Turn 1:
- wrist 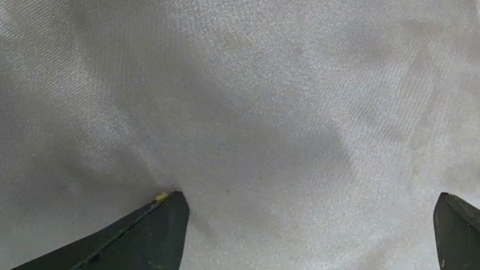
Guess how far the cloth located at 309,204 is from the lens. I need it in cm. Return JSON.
{"answer_cm": 17.5}
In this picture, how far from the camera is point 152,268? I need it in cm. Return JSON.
{"answer_cm": 12.2}
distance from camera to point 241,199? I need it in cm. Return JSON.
{"answer_cm": 16.5}
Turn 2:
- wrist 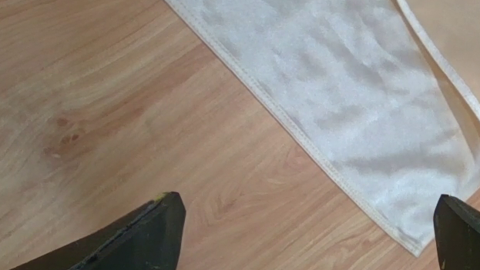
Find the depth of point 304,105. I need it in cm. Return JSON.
{"answer_cm": 35.2}
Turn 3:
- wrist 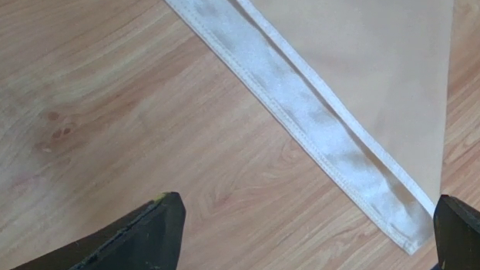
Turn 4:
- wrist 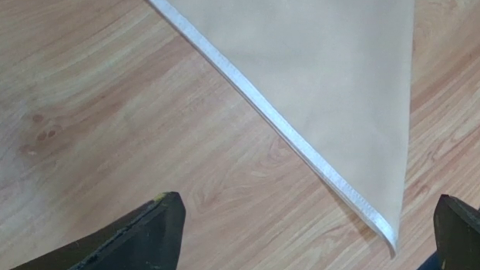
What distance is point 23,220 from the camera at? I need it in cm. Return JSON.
{"answer_cm": 31.3}
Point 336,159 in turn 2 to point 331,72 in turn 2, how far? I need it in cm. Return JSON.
{"answer_cm": 6.5}
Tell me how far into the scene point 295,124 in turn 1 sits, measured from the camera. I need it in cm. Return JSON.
{"answer_cm": 16.3}
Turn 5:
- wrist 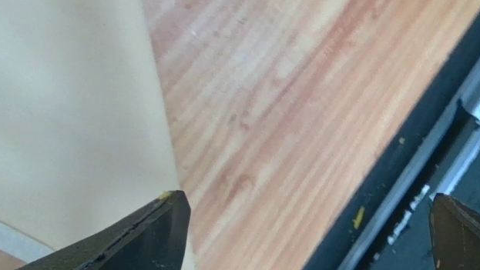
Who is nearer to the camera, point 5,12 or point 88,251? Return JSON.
{"answer": "point 88,251"}
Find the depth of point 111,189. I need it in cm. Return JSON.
{"answer_cm": 20.6}
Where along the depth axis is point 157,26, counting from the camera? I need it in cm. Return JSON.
{"answer_cm": 20.0}
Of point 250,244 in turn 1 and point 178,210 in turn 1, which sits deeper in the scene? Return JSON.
{"answer": "point 250,244 in turn 1"}
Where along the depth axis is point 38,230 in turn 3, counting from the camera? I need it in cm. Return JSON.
{"answer_cm": 31.7}
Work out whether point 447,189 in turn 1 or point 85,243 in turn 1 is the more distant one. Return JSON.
{"answer": "point 447,189 in turn 1"}
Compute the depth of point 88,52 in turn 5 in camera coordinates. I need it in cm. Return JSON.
{"answer_cm": 19.2}
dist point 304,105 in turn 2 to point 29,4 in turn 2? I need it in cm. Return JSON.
{"answer_cm": 17.8}
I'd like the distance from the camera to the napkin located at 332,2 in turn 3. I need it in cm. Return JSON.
{"answer_cm": 34.3}
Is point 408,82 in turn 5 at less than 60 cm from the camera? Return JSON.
{"answer": true}
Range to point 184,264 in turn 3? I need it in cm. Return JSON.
{"answer_cm": 34.7}
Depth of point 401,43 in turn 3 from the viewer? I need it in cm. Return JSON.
{"answer_cm": 36.4}
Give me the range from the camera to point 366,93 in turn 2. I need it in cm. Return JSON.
{"answer_cm": 36.3}
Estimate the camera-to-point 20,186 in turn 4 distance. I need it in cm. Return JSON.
{"answer_cm": 30.9}
